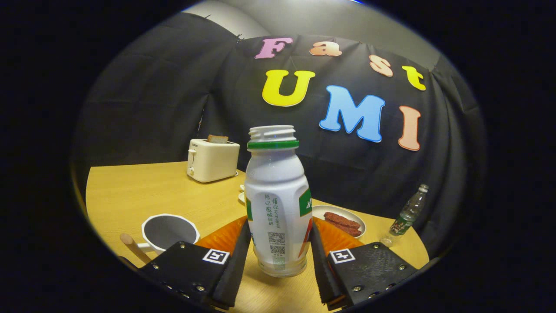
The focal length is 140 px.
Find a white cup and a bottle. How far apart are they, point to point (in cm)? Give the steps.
White cup: pixel (170, 225), depth ~ 13.6 cm
Bottle: pixel (279, 203), depth ~ 8.6 cm
Gap across the image ~ 17.2 cm
Depth gap = 13.6 - 8.6 = 5.0 cm
Straight-line distance = sqrt(gap across the image**2 + depth gap**2) = sqrt(17.2**2 + 5.0**2) = 17.9 cm
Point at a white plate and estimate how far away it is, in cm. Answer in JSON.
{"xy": [319, 209], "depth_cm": 43.4}
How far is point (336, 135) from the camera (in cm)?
65.3
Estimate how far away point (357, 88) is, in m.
0.581
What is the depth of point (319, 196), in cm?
70.3
